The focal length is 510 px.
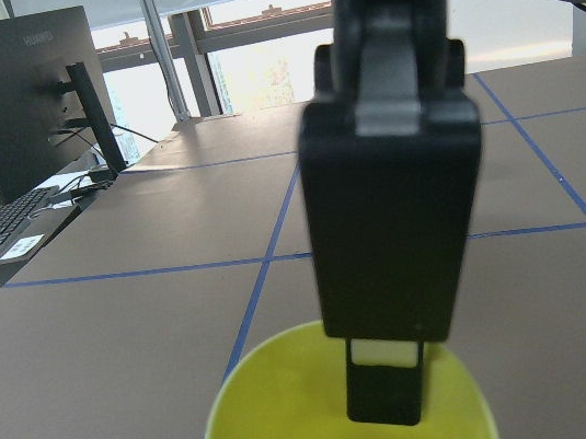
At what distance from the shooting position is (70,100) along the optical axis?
3.939ft

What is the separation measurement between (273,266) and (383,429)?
1.606 feet

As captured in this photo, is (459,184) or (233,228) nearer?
(459,184)

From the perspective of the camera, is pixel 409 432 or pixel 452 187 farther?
pixel 409 432

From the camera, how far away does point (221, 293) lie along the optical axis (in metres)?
0.62

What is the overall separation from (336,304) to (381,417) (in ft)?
0.17

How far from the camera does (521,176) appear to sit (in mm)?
726

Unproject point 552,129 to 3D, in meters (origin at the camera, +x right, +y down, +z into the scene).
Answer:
(0.444, -0.154, 0.852)

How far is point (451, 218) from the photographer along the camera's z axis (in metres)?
0.09

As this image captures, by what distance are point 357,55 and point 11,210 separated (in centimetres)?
139.2

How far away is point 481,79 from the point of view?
47.57 inches

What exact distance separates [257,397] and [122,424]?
36.3 cm

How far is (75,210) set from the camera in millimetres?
1092

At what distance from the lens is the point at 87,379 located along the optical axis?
52.7 centimetres

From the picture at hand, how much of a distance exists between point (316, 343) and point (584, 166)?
69.9 centimetres

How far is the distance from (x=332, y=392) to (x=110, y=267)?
2.080 ft

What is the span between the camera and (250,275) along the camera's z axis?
640 mm

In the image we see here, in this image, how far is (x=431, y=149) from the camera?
7.8 centimetres

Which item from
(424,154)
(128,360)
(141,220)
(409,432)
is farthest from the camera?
(141,220)

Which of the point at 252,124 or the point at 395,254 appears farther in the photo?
the point at 252,124

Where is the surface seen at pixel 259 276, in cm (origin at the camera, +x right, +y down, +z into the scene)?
(-4.2, 7.1, 63.3)

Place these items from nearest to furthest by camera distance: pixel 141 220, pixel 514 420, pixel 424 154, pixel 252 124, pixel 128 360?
1. pixel 424 154
2. pixel 514 420
3. pixel 128 360
4. pixel 141 220
5. pixel 252 124

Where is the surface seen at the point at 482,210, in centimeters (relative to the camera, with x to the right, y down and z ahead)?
(25.1, -1.2, 66.5)
